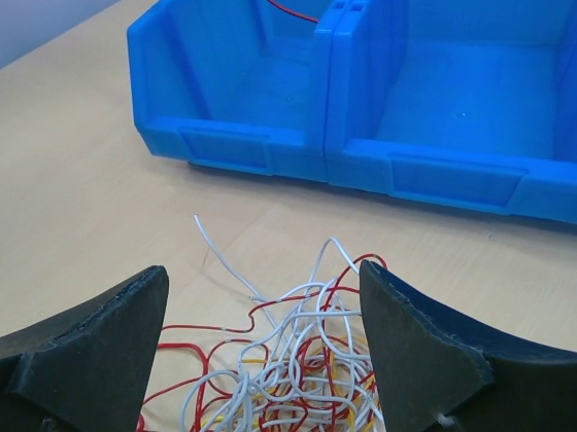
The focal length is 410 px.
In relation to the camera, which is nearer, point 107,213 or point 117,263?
point 117,263

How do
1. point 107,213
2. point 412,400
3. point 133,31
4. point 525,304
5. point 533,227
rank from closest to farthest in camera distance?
point 412,400 → point 525,304 → point 533,227 → point 133,31 → point 107,213

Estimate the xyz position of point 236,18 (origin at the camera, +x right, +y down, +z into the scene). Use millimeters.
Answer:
(-50, -191, 391)

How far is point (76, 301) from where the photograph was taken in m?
0.279

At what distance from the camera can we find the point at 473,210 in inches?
10.72

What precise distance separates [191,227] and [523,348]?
10.25 inches

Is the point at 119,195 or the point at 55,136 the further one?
the point at 55,136

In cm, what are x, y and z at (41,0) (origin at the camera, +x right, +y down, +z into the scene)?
(-37.4, -32.7, 60.2)

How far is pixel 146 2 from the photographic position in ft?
1.999

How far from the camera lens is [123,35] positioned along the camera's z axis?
0.550 m

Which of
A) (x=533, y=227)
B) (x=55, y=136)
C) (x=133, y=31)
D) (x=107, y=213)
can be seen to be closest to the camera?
(x=533, y=227)

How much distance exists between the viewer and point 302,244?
0.913 ft

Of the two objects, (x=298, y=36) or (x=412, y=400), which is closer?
(x=412, y=400)

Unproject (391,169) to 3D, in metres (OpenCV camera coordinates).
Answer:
(0.062, -0.028, 0.249)

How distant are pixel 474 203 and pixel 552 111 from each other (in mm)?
135

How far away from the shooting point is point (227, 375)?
228 millimetres

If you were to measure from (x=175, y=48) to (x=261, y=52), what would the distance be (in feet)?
0.474

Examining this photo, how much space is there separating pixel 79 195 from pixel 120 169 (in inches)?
1.64

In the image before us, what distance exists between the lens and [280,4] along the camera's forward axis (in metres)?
0.430

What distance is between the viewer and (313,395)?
0.199 m

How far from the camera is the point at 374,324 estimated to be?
0.127 meters

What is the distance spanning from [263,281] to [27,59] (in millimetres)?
534

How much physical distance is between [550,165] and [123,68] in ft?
1.510
